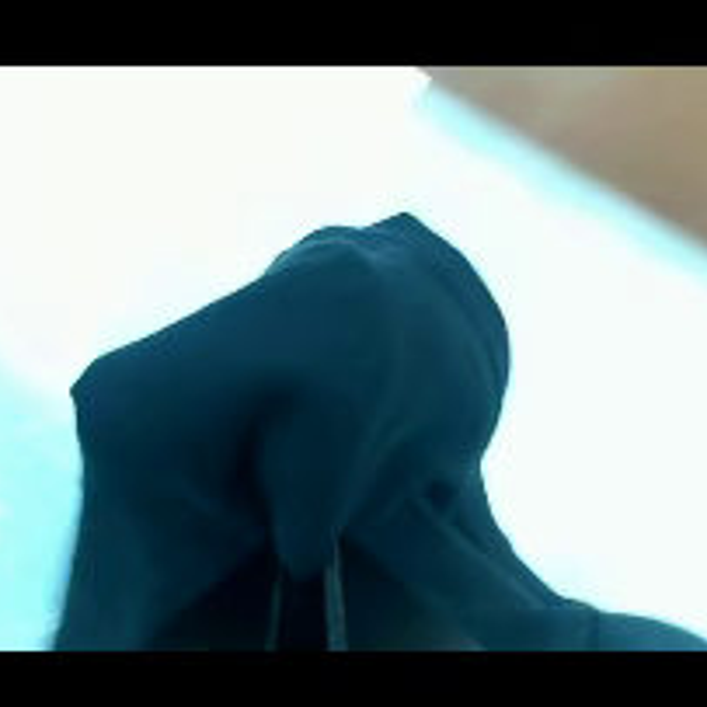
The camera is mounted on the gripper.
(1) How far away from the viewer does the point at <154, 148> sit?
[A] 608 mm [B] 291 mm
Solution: A
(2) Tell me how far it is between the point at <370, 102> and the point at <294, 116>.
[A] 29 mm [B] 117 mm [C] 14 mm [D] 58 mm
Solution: D
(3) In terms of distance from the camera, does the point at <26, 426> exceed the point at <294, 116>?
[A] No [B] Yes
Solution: A
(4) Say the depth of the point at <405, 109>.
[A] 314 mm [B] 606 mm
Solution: B
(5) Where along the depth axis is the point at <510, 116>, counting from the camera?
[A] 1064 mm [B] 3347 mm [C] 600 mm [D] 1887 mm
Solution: C
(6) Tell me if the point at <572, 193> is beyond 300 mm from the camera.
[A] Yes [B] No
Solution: A
